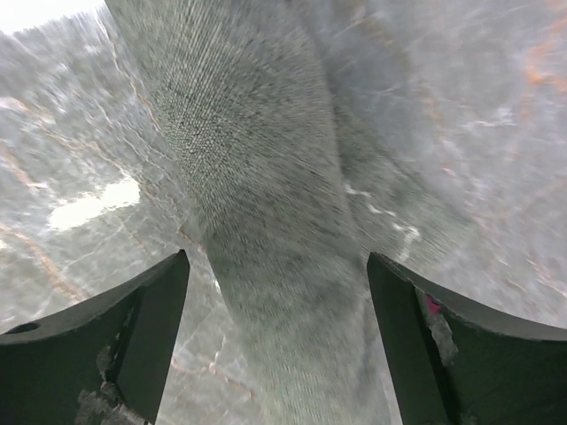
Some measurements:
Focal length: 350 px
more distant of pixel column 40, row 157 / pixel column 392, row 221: Pixel column 392, row 221.
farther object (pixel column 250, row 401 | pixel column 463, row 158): Pixel column 250, row 401.
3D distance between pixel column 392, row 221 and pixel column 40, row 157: 159 mm.
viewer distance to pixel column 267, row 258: 166 mm.
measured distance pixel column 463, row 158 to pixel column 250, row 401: 186 mm.
